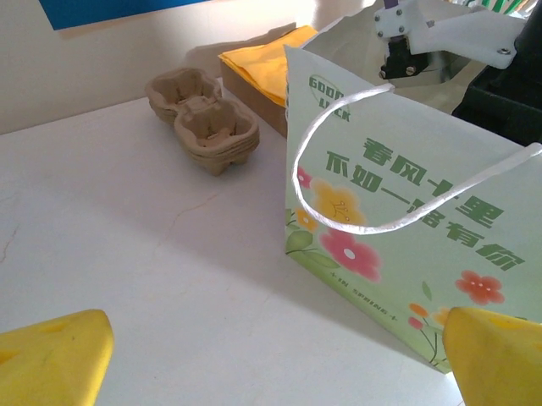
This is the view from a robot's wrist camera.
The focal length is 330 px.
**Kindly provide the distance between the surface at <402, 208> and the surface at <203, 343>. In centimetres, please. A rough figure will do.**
24 cm

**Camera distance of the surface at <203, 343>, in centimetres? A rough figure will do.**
34 cm

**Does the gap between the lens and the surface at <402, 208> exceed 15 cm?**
yep

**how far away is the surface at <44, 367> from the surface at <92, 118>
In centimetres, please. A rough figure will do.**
60 cm

